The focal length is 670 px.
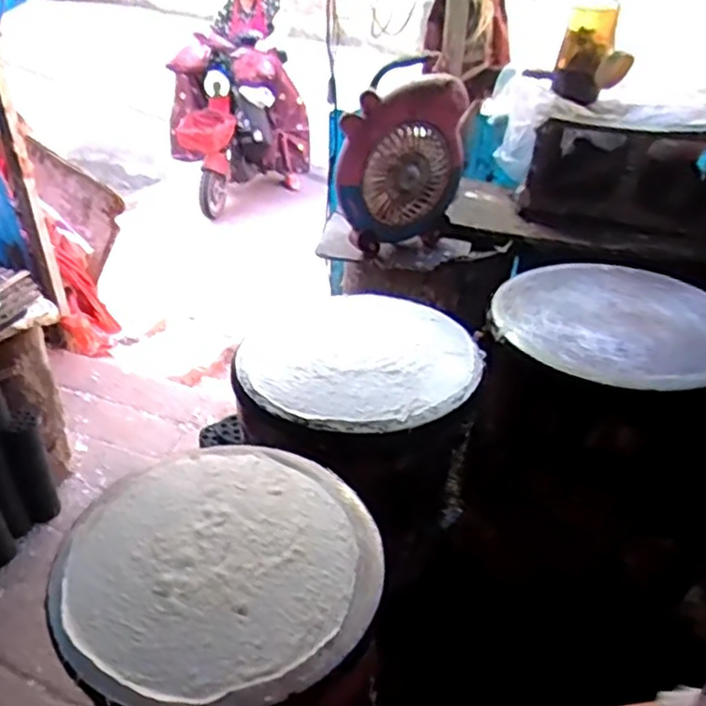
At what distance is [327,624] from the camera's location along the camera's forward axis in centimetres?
67.1

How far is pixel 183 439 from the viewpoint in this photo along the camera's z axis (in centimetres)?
224.1

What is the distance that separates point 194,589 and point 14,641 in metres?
1.185

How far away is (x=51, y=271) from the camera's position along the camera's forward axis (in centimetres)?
247.2

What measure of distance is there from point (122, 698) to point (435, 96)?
111.4cm

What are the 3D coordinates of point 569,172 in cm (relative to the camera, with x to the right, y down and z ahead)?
(43.4, -36.3, 153.7)

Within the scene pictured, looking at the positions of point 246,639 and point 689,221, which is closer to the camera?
point 246,639

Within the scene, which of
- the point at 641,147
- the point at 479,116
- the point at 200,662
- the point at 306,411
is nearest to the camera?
the point at 200,662

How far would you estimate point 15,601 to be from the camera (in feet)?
5.284

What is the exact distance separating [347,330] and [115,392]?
1583 millimetres

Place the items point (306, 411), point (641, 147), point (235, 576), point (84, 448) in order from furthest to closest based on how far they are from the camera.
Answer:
point (84, 448)
point (641, 147)
point (306, 411)
point (235, 576)

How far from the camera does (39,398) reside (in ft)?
5.892

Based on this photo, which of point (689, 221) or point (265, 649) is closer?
point (265, 649)

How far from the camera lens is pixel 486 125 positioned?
67.63 inches

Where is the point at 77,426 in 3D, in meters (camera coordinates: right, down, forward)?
(-0.973, 0.261, 2.227)

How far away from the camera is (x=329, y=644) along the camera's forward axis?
0.654 meters

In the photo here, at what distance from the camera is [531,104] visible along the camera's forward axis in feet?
4.709

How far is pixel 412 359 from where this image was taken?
1.056 m

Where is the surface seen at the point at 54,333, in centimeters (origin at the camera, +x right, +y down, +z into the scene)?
(-118.5, -7.2, 253.0)

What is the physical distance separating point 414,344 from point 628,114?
26.32 inches

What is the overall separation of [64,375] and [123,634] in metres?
2.022

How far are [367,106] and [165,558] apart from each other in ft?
2.886

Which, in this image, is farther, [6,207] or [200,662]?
[6,207]
